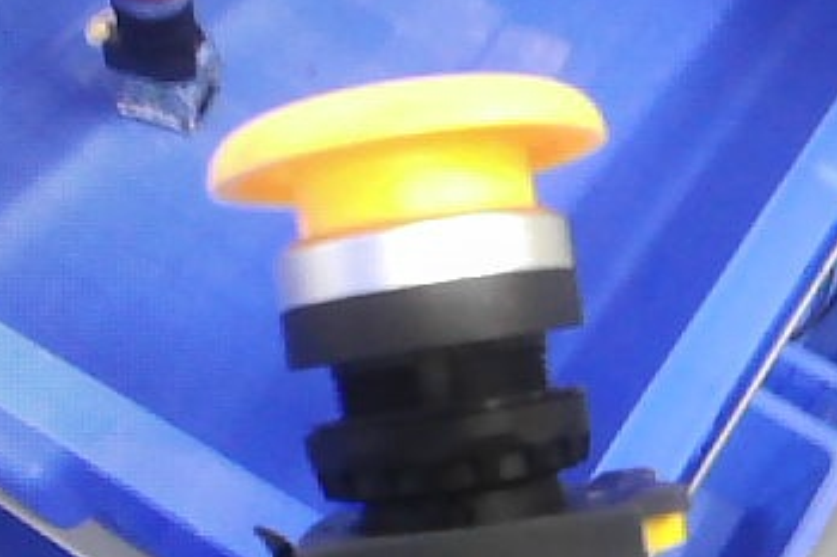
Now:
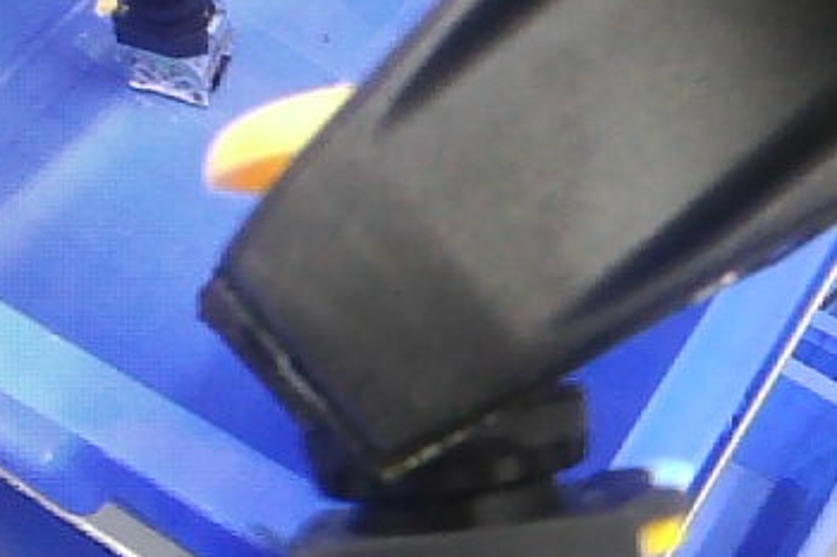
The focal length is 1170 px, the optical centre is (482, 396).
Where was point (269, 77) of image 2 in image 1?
[255, 106]
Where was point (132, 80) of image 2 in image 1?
[120, 105]
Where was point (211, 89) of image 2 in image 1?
[198, 117]
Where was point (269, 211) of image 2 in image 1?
moved
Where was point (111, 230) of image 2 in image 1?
[95, 251]
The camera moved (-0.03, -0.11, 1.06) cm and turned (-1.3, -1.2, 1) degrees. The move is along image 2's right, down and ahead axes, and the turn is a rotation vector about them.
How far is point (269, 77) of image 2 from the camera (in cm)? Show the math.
Match in image 1: (255, 106)
Lens distortion: small
Corrected for the turn = (255, 106) rotated by (1.3, 1.2, -1) degrees = (274, 83)
Shift in y = 83 - 77 = 6 px, too small to triangulate
Depth by eye ≈ 46.9 cm
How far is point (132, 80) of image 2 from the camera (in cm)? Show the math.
Match in image 1: (120, 105)
Lens distortion: small
Corrected for the turn = (120, 105) rotated by (1.3, 1.2, -1) degrees = (139, 85)
Shift in x = 139 - 132 = 7 px, too small to triangulate
Depth by eye ≈ 46.2 cm
